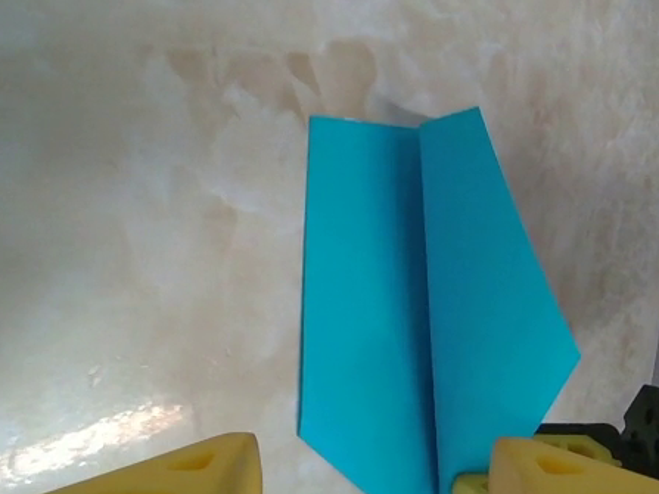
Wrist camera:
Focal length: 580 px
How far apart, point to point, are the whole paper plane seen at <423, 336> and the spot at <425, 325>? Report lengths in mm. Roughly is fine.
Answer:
roughly 5 millimeters
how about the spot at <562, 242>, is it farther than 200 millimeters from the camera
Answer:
yes
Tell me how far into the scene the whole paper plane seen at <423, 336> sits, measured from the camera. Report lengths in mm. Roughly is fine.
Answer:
roughly 229 millimeters
